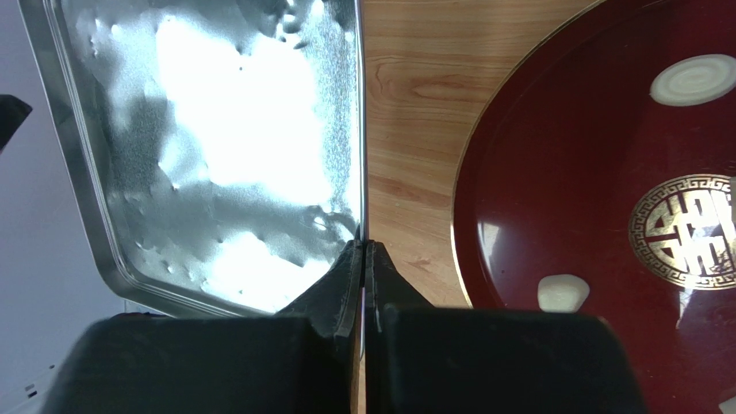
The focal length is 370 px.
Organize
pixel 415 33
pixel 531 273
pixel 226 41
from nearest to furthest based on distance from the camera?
1. pixel 226 41
2. pixel 531 273
3. pixel 415 33

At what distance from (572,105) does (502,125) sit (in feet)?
0.159

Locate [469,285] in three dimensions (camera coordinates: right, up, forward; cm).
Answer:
(8.5, -6.4, 29.6)

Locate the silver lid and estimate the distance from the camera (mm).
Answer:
(233, 146), 176 mm

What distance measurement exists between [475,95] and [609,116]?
95 millimetres

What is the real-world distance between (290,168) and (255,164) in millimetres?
20

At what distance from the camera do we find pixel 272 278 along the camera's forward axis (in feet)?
0.633

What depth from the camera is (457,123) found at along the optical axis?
311 millimetres

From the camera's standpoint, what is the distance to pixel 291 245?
18.0cm

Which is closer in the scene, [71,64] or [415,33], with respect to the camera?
[71,64]

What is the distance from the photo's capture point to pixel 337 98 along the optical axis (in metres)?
0.145

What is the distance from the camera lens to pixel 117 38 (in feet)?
0.603

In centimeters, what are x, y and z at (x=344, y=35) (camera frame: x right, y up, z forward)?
(-0.7, 6.2, 13.6)

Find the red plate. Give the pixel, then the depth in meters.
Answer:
(562, 172), 0.265 meters

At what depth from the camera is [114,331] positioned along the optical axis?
33 millimetres

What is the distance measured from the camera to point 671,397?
24.2 cm

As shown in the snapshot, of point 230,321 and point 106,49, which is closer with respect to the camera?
point 230,321

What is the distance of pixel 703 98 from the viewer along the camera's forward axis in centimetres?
21.0

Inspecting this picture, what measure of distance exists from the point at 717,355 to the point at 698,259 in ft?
0.198
